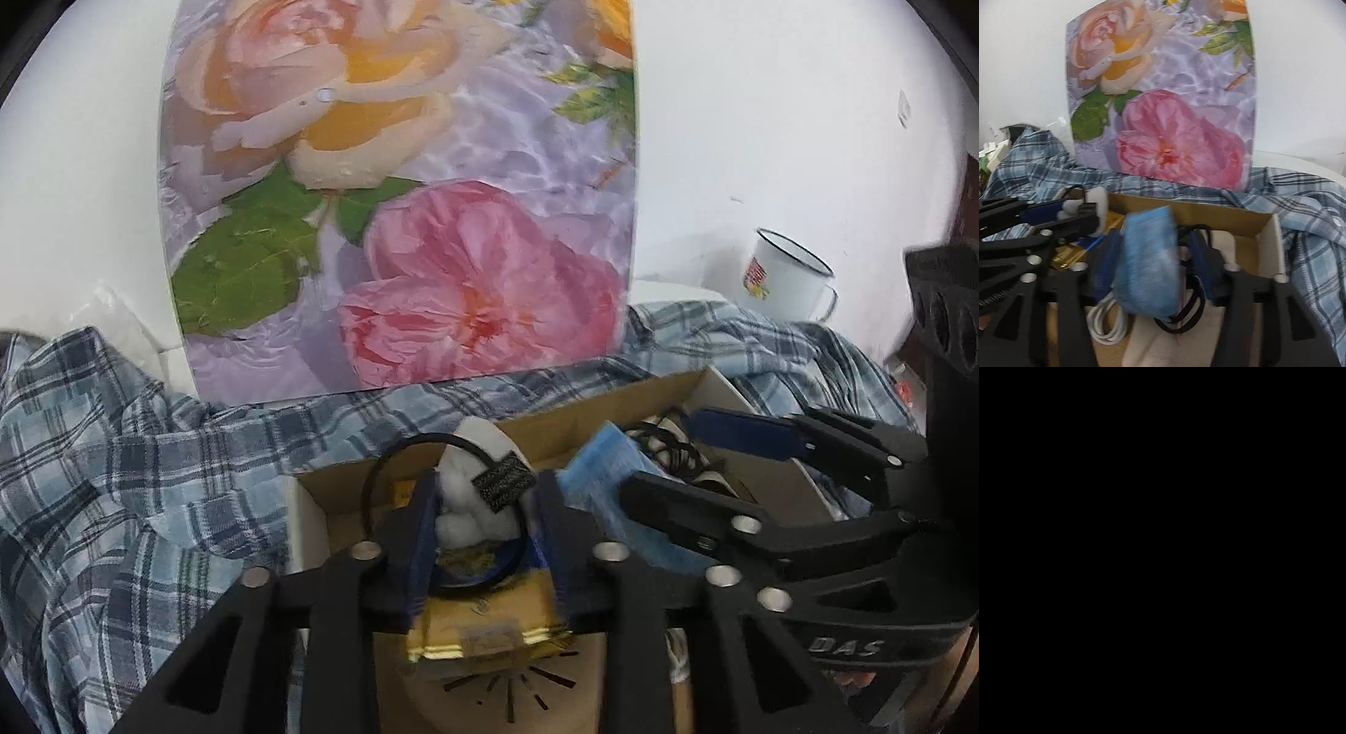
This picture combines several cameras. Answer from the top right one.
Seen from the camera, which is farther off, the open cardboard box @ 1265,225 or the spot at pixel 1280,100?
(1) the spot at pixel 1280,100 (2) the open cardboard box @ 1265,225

(1)

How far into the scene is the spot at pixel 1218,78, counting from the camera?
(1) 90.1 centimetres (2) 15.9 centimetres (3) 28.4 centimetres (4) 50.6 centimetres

(2)

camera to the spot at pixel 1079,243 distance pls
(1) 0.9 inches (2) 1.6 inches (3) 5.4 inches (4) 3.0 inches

(3)

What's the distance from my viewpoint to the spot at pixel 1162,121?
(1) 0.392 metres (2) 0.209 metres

(2)

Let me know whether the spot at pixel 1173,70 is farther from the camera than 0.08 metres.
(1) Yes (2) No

(1)

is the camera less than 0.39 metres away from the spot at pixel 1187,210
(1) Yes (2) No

(1)

